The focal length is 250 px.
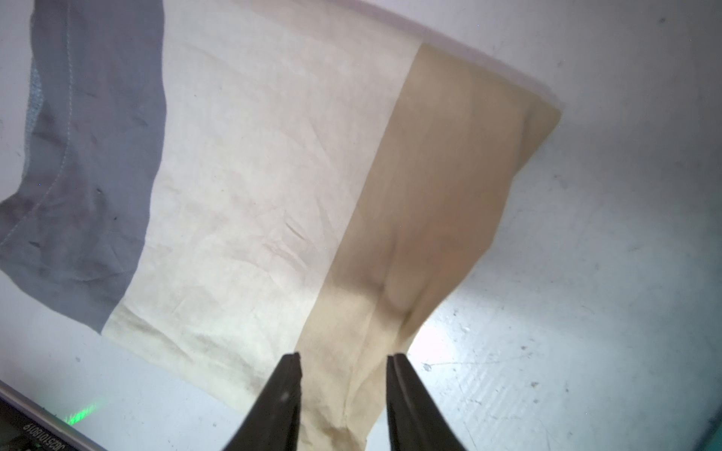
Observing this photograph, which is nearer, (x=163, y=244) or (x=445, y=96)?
(x=445, y=96)

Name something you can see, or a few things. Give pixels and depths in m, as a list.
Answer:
- pillowcase [273, 175]: 0.144 m

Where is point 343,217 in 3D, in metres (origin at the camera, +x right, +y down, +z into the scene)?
(-0.005, -0.004, 0.141)

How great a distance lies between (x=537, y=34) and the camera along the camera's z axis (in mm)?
115

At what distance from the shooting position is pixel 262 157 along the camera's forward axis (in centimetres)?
14.3

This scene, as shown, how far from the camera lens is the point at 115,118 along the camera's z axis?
161mm

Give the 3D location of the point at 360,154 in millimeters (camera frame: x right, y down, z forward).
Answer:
(4, -35, 134)

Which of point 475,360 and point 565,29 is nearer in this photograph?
point 565,29

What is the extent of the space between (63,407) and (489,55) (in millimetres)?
408

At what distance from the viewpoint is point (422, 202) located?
0.437ft

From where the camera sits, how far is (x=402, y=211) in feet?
0.444

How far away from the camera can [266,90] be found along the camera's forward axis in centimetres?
13.7

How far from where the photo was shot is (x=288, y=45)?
0.131 metres

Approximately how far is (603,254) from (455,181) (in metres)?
0.078

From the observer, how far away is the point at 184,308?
172mm

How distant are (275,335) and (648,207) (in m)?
0.205

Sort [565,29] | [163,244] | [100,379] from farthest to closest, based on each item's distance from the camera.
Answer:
[100,379] > [163,244] > [565,29]

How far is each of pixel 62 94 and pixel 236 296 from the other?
0.170 meters
